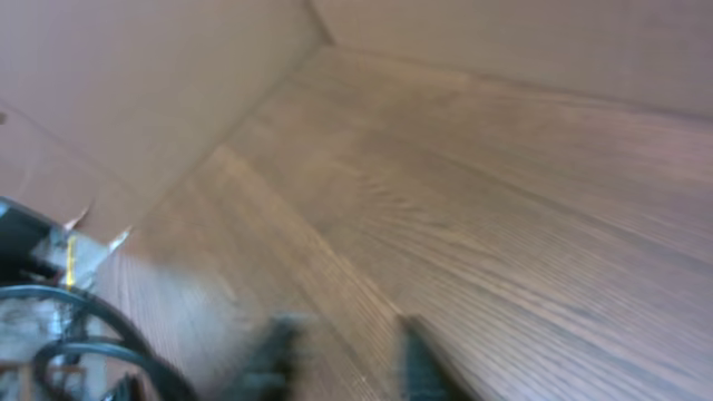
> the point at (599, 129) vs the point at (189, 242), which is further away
the point at (189, 242)
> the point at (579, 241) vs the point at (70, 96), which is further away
the point at (70, 96)
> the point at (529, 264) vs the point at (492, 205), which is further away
the point at (492, 205)
